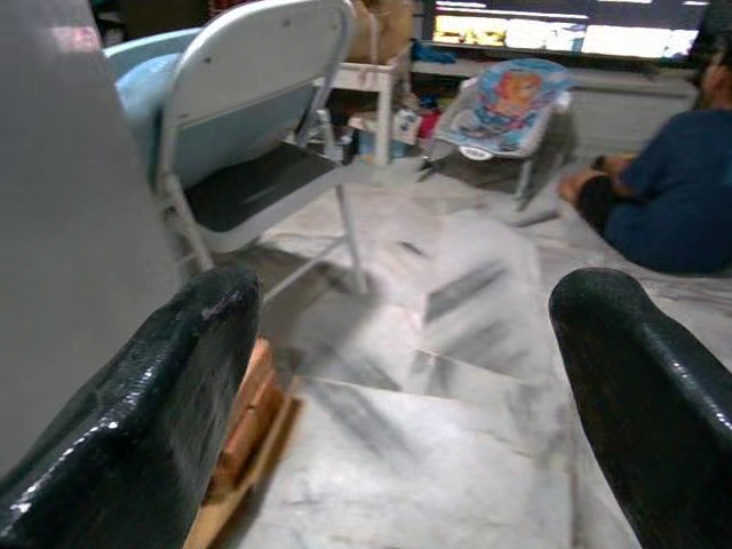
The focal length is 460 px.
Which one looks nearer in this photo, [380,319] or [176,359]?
[176,359]

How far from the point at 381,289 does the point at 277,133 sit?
500 millimetres

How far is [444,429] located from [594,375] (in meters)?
0.909

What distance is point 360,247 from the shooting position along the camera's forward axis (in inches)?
55.75

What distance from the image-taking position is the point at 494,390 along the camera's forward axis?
3.306 feet

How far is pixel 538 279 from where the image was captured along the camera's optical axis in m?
1.304

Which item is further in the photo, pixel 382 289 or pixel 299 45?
pixel 382 289

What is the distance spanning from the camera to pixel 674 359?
66 millimetres

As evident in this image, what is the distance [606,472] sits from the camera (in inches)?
3.38

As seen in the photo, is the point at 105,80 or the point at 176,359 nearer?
the point at 176,359

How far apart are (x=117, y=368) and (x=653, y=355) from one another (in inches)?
3.06

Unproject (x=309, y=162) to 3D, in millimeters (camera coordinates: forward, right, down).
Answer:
(1011, -122, -231)

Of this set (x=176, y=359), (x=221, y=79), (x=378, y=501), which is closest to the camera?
(x=176, y=359)

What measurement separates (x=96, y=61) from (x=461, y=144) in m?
1.290

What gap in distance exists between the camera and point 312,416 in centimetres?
94.8

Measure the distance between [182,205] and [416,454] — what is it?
0.624 metres

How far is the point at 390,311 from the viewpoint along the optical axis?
119.5cm

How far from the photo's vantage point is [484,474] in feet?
2.830

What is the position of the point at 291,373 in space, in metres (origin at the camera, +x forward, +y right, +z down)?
(1.032, -0.166, 0.232)

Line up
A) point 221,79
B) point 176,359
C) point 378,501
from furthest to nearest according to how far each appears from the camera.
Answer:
1. point 378,501
2. point 221,79
3. point 176,359

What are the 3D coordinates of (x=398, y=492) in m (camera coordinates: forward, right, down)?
(0.834, 0.059, 0.402)

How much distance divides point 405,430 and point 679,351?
91.6 cm

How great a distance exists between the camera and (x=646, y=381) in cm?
6.9
